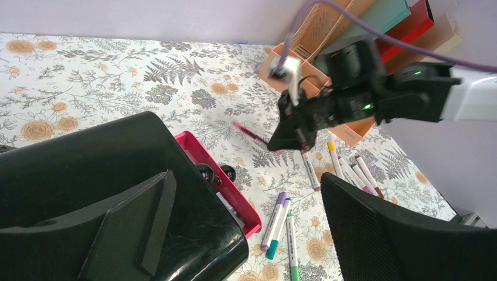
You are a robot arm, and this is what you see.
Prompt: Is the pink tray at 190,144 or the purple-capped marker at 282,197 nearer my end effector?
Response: My pick is the pink tray.

